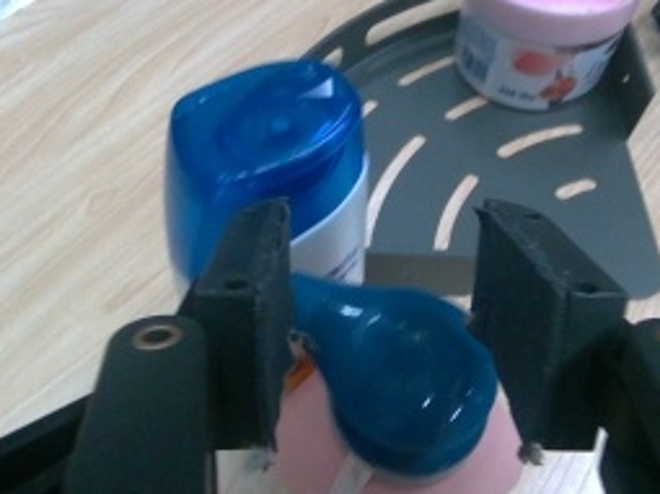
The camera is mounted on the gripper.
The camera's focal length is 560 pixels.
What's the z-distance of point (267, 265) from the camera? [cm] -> Approximately 8.3cm
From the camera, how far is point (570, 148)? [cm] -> Approximately 32.3cm
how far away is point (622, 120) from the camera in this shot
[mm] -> Approximately 326mm
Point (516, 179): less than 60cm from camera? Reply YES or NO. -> YES
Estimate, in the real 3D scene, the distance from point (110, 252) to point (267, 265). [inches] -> Approximately 9.5in
